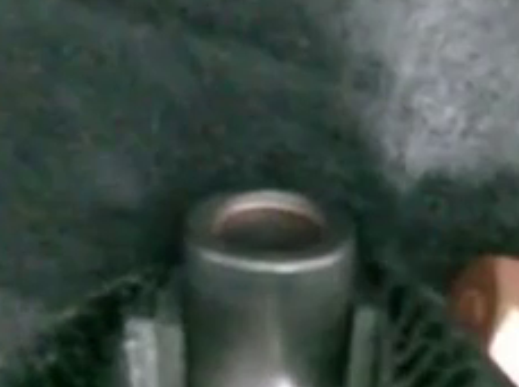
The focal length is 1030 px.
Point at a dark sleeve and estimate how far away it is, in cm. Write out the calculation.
Location: (266, 367)
Edges: (184, 361), (349, 355)
Apparent size = √((349 - 184)² + (361 - 355)²) = 165 px
Real size ≈ 2.0 cm
Distance from the camera = focal length · real size / apparent size = 1030 · 2.0 / 165 = 12.5 cm
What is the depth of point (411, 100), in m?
0.130
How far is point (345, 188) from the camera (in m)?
0.136
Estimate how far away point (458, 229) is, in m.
0.138
